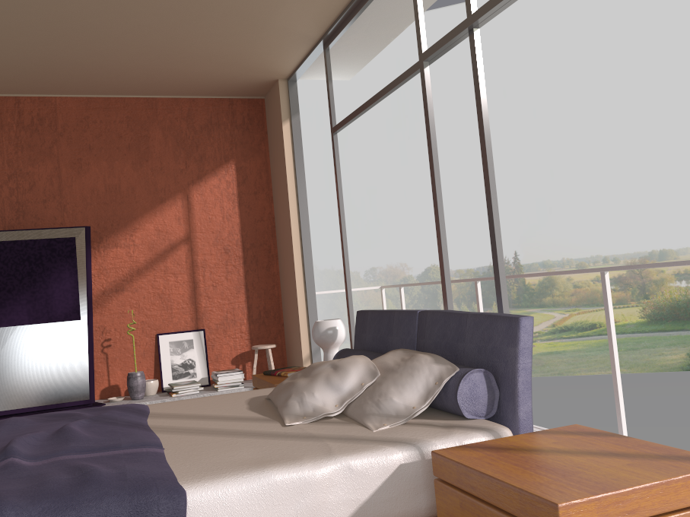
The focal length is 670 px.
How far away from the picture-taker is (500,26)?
2243 centimetres

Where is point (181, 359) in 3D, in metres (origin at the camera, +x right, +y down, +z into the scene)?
(-1.57, 0.97, 6.47)

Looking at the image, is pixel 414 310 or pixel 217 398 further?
pixel 217 398

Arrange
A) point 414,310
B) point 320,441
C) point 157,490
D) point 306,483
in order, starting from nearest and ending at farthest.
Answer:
point 157,490, point 306,483, point 320,441, point 414,310

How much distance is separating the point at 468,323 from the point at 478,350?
0.48 feet

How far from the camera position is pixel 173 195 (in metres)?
6.61

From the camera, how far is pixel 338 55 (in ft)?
19.5

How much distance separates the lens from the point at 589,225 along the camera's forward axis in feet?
70.5

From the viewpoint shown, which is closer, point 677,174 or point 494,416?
point 494,416

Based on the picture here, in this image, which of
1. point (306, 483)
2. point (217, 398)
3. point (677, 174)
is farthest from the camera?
point (677, 174)

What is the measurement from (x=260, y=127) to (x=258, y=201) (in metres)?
0.78

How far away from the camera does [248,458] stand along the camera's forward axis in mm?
2239

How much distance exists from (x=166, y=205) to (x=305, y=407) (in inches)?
166

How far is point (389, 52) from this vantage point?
77.8ft

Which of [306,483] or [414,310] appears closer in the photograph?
[306,483]

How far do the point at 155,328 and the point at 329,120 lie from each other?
18.9 meters

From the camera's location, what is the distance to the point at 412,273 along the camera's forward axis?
2333cm

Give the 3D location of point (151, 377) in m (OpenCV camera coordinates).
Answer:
(-1.84, 1.13, 6.42)

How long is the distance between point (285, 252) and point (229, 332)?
38.7 inches

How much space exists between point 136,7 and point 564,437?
3988 mm

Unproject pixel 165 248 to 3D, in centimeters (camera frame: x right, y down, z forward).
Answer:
(-175, -9, 655)

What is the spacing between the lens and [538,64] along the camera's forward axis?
22.0 meters

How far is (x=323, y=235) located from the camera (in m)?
24.4
